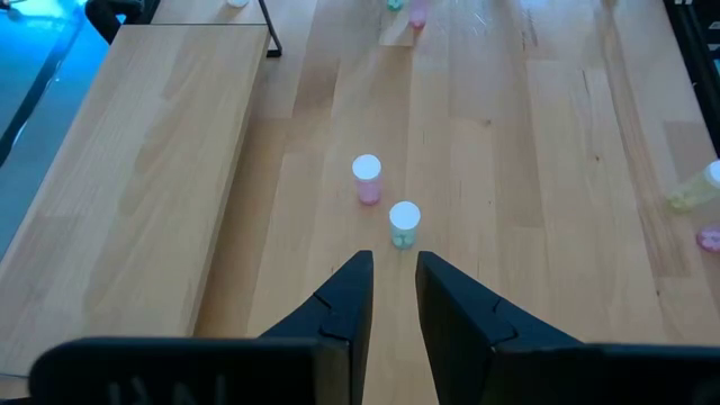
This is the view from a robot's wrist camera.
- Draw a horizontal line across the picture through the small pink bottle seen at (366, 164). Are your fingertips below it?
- Yes.
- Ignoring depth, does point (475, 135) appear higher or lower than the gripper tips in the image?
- Point (475, 135) is higher in the image.
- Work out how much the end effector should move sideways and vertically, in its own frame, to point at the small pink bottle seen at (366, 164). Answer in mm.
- Move 8 mm left and 24 mm down.
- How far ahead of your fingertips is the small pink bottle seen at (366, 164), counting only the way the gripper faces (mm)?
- About 234 mm along the axis.
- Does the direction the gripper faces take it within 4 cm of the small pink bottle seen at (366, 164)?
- Yes
